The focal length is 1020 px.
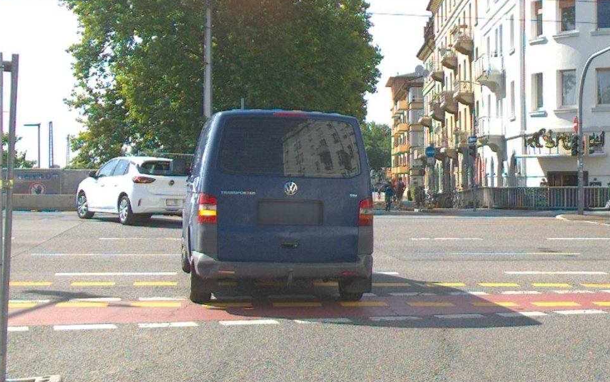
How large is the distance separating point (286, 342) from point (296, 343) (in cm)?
19

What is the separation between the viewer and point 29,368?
736cm

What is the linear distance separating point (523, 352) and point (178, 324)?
10.3ft

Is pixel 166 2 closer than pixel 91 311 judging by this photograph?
No

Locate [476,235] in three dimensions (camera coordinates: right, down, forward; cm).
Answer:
(355, 89, 2096)

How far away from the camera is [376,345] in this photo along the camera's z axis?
831 cm

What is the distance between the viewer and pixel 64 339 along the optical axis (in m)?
8.52

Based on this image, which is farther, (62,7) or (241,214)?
(62,7)

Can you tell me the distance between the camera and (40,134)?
52.4 meters

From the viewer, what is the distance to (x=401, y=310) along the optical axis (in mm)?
10216

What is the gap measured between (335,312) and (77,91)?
41618 millimetres

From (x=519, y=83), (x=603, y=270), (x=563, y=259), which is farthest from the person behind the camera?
(x=519, y=83)

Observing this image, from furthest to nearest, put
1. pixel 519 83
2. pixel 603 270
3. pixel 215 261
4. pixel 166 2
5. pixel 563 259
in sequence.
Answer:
pixel 519 83
pixel 166 2
pixel 563 259
pixel 603 270
pixel 215 261

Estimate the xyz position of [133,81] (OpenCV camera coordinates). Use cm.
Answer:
(-747, -458, 4592)

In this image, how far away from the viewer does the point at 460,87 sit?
7804cm

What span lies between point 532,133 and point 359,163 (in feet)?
135

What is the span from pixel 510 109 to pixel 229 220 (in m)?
46.0

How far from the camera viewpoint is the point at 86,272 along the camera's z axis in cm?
1378

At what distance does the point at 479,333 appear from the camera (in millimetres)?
8952

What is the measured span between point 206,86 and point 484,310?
3537 cm

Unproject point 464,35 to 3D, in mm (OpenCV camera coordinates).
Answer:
(10983, -10254, 69300)

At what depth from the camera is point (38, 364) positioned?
744cm

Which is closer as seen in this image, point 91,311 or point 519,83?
point 91,311
